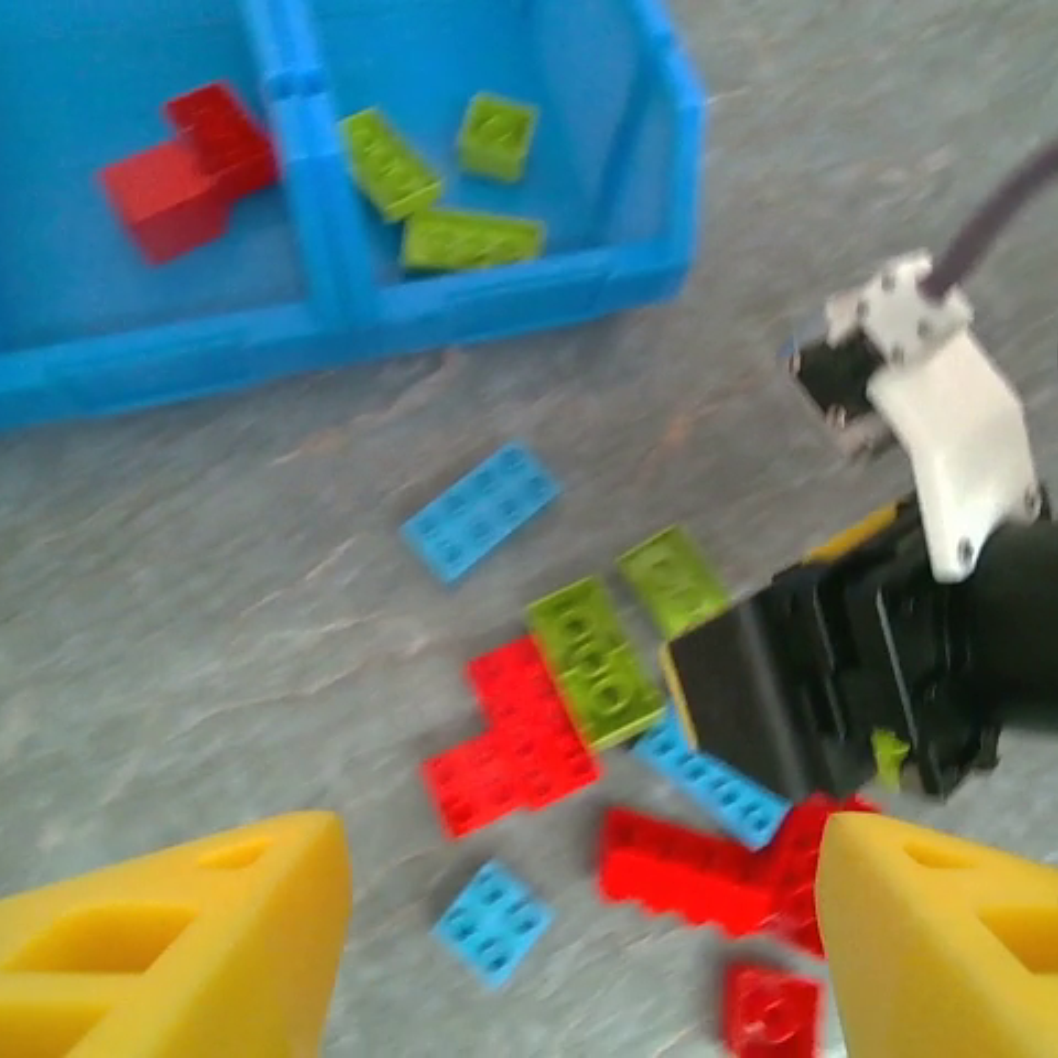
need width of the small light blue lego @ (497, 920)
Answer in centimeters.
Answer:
3.3
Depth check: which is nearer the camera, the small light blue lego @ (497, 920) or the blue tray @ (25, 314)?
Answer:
small light blue lego
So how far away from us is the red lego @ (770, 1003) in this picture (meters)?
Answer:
0.323
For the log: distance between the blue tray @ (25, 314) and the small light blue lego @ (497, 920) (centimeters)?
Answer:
32.9
